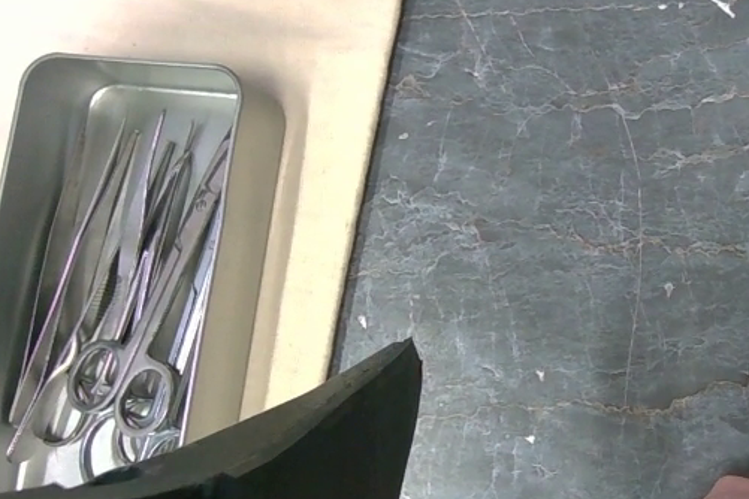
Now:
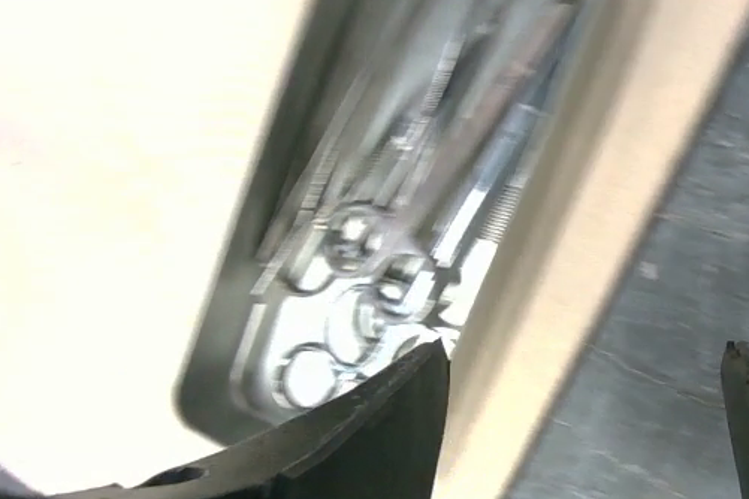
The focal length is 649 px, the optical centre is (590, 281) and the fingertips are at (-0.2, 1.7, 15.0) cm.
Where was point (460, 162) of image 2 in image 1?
[177, 280]
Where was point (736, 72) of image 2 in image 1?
[384, 145]
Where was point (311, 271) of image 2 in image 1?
[67, 418]
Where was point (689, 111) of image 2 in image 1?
[356, 184]
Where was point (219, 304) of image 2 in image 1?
out of view
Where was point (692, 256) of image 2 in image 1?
[393, 297]
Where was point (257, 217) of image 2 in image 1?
[3, 384]
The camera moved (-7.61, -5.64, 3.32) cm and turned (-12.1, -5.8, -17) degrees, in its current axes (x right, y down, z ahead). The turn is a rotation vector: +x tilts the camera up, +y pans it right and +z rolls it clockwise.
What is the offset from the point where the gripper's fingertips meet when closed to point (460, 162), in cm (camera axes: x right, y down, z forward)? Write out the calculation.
In image 1: (177, 280)
Lens distortion: small
Without the rotation = (177, 280) rotated by (12.1, 5.8, 17) degrees = (286, 36)
Disparity in x = 286 - 460 = -174 px
Pixels from centre = 286 - 590 = -304 px
Depth = (focal length * move right - pixels from centre * move ahead) / disparity = (649 * (-7.61) - (-304) * 3.32) / (-174) = (-4938.89 - (-1009.28)) / (-174) = -3929.61 / (-174) = 22.6 cm
Right of the camera = (x - centre x) * depth / focal length = (460 - 590) * 22.6 / 649 = -4.5 cm
Down from the camera = (y - centre y) * depth / focal length = (162 - 281) * 22.6 / 649 = -4.1 cm
Offset = (right, down, depth) - fingertips = (-4.5, -4.1, 22.6) - (-0.2, 1.7, 15.0) = (-4.3, -5.8, 7.6) cm
Would closing now pinch that exact spot? no
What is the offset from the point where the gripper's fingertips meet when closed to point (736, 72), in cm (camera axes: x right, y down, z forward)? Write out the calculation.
In image 1: (384, 145)
Lens distortion: small
Without the rotation = (384, 145) rotated by (12.1, 5.8, 17) degrees = (512, -49)
Disparity in x = 512 - 736 = -224 px
Pixels from centre = 512 - 590 = -78 px
Depth = (focal length * move right - pixels from centre * move ahead) / disparity = (649 * (-7.61) - (-78) * 3.32) / (-224) = (-4938.89 - (-258.96)) / (-224) = -4679.93 / (-224) = 20.9 cm
Right of the camera = (x - centre x) * depth / focal length = (736 - 590) * 20.9 / 649 = 4.7 cm
Down from the camera = (y - centre y) * depth / focal length = (72 - 281) * 20.9 / 649 = -6.7 cm
Offset = (right, down, depth) - fingertips = (4.7, -6.7, 20.9) - (-0.2, 1.7, 15.0) = (4.9, -8.4, 5.9) cm
Would closing now pinch that exact spot? no
